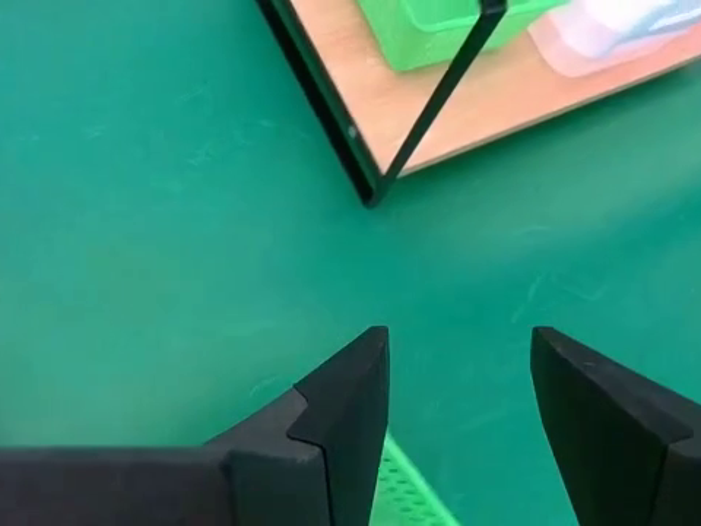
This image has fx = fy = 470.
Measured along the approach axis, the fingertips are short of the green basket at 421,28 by 18 centimetres.
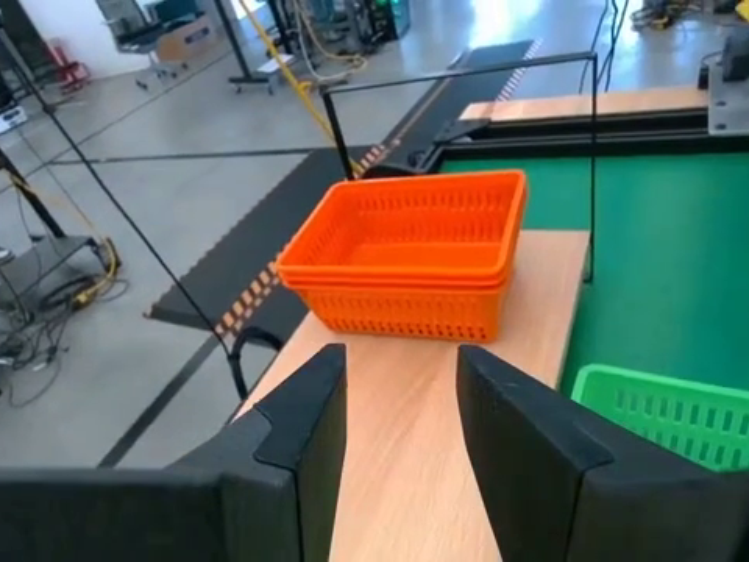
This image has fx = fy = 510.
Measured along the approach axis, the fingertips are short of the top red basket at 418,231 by 32 centimetres.
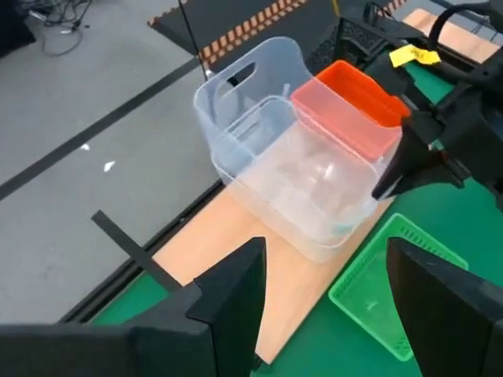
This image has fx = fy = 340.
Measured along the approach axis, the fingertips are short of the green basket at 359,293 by 29 centimetres.
